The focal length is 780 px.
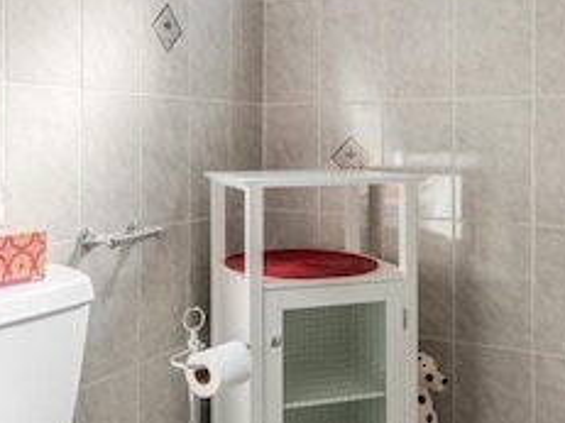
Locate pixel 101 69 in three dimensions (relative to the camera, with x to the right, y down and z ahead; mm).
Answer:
(-422, -331, 1770)

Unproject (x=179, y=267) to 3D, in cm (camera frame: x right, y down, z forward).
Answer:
(-28, 14, 208)

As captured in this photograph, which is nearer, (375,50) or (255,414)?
(255,414)

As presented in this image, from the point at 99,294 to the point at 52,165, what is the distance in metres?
0.33

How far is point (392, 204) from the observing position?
2.31m

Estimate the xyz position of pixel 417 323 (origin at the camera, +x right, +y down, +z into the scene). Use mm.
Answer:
(352, 291, 2121)

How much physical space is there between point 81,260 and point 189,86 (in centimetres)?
59

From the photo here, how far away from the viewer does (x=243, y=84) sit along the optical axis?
2344mm

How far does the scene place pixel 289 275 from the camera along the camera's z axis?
6.31ft

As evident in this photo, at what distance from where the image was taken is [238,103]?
233 centimetres

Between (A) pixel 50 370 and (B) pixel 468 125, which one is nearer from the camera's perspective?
(A) pixel 50 370

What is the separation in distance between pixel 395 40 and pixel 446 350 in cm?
90

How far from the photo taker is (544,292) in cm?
214

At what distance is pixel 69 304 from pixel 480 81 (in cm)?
131

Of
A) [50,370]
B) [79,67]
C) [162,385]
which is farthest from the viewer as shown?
[162,385]

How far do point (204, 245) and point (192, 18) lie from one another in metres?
0.63

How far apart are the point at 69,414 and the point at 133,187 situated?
618mm

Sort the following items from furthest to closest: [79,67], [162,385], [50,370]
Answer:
[162,385] → [79,67] → [50,370]

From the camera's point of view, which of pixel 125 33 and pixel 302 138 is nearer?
pixel 125 33

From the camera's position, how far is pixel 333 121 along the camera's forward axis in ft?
7.75

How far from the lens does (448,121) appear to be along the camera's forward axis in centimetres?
221

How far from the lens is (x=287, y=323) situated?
1944 mm

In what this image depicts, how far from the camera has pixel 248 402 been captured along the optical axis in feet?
6.13
